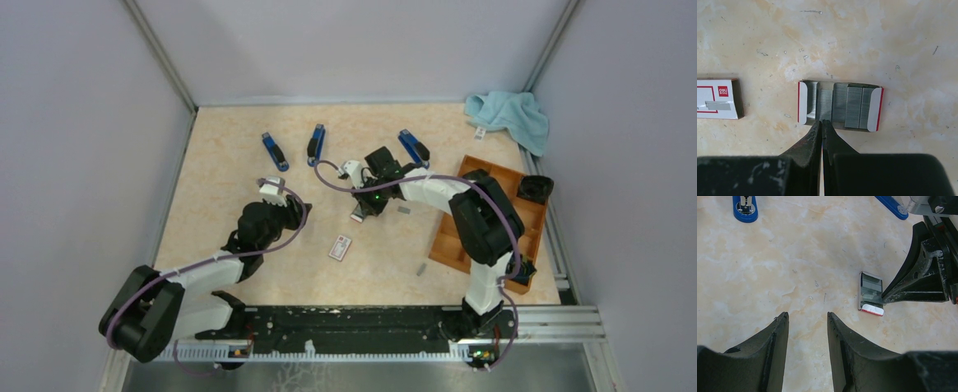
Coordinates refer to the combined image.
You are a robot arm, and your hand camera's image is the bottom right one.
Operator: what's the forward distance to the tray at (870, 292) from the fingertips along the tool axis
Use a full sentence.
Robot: The forward distance from the fingertips along the tool axis to the tray at (870, 292) is 10.4 cm.
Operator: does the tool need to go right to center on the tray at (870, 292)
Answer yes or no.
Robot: Yes
